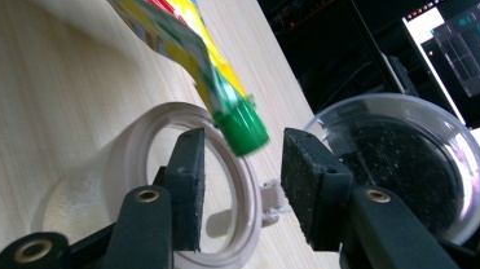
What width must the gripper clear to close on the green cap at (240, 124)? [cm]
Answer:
1.5
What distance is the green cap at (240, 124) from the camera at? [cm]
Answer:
10.5
